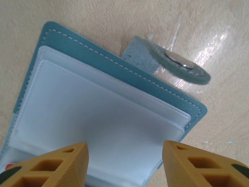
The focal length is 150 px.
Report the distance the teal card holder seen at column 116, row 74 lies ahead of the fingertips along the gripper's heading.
0.5 in.
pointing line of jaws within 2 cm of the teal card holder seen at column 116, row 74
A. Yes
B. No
B
